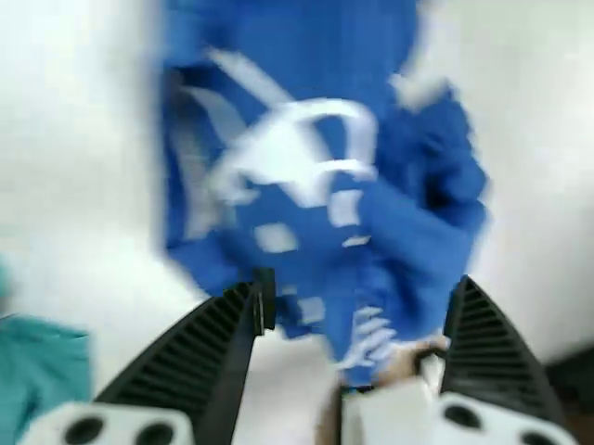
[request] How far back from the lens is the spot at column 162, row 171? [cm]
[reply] 20.6 cm
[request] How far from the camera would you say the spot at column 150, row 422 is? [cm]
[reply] 7.2 cm
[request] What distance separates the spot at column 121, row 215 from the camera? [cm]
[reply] 21.9 cm
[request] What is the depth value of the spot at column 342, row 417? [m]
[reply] 0.277 m
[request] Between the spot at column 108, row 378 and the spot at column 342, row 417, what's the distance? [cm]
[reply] 15.3 cm
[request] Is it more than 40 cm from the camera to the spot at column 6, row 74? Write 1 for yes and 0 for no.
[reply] 0
